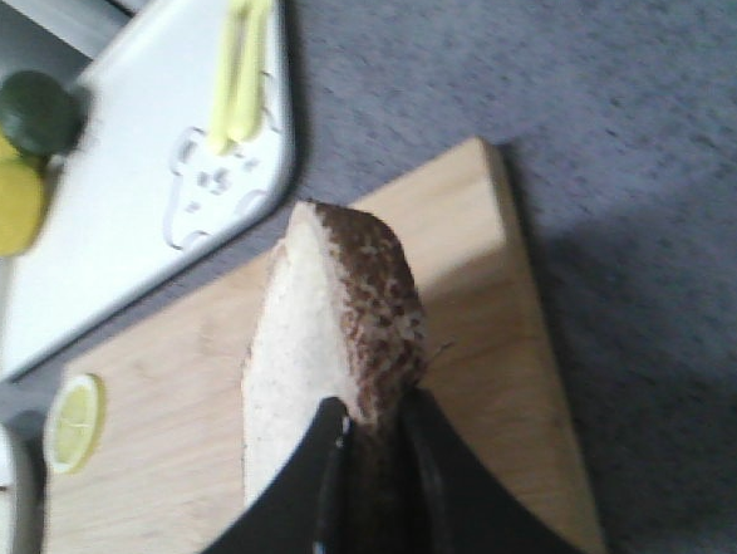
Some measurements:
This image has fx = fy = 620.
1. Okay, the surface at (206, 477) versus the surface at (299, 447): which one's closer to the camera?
The surface at (299, 447).
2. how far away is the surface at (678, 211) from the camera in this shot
About 201 millimeters.
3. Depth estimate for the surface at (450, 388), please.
About 214 millimeters.
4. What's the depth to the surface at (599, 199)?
About 220 millimeters.
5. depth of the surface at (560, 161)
About 236 millimeters.
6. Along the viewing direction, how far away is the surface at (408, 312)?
About 110 millimeters.
